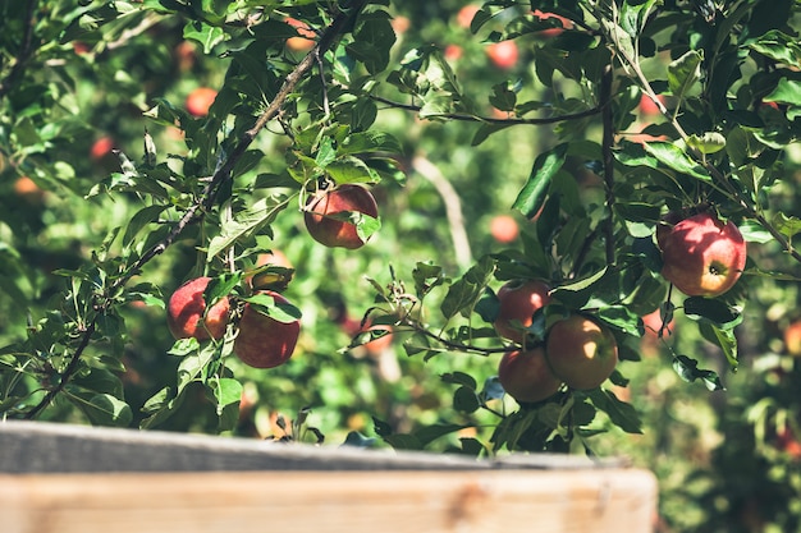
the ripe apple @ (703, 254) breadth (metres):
0.08
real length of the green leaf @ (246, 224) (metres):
0.09
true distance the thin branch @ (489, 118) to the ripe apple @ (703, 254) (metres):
0.28
